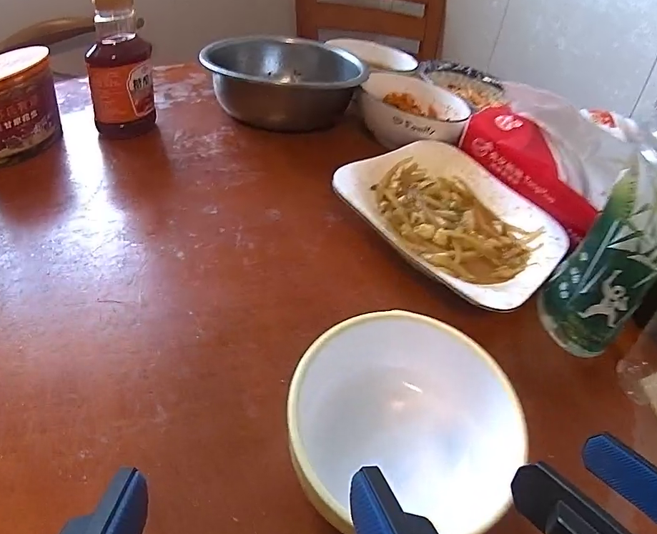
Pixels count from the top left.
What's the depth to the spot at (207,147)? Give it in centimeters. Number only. 38.5
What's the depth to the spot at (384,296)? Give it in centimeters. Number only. 28.9
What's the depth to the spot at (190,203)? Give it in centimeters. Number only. 32.3
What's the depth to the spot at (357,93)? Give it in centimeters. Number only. 41.2
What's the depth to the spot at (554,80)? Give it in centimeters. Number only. 80.8
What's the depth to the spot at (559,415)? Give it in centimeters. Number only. 25.1
